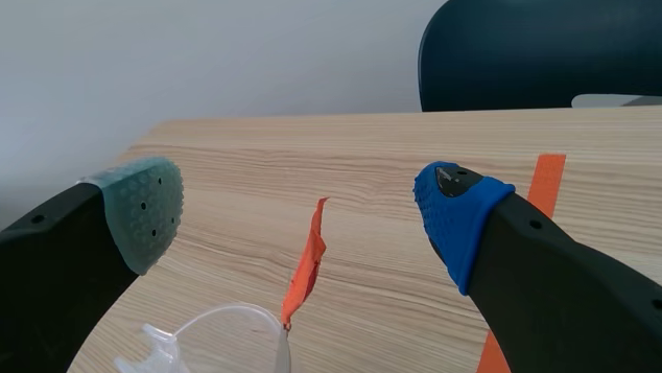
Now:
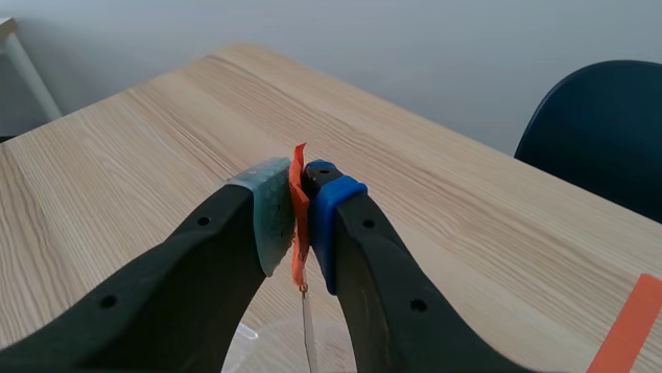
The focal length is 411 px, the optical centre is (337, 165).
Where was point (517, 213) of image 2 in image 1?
[421, 155]
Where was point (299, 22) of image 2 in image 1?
[210, 88]
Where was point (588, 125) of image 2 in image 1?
[463, 57]
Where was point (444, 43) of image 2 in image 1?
[345, 52]
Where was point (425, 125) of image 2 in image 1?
[327, 120]
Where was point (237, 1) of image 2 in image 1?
[147, 93]
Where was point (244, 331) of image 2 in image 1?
[196, 367]
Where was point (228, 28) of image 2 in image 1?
[149, 120]
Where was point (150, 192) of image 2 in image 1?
hidden
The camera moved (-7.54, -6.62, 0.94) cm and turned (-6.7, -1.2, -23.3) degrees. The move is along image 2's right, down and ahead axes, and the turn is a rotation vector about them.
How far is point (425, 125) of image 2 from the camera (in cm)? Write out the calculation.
In image 1: (327, 120)
Lens distortion: small
Without the rotation = (327, 120) rotated by (6.7, 1.2, 23.3) degrees = (364, 73)
Parallax in x = 364 - 425 = -61 px
Pixels from centre = 364 - 337 = 27 px
Depth = (focal length * move right - pixels from centre * move ahead) / parallax = (411 * (-7.54) - 27 * 0.94) / (-61) = (-3098.94 - 25.38) / (-61) = -3124.32 / (-61) = 51.2 cm
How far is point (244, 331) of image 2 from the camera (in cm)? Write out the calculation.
In image 1: (196, 367)
Lens distortion: small
Without the rotation = (196, 367) rotated by (6.7, 1.2, 23.3) degrees = (155, 245)
Parallax in x = 155 - 244 = -89 px
Pixels from centre = 155 - 337 = -182 px
Depth = (focal length * move right - pixels from centre * move ahead) / parallax = (411 * (-7.54) - (-182) * 0.94) / (-89) = (-3098.94 - (-171.08)) / (-89) = -2927.86 / (-89) = 32.9 cm
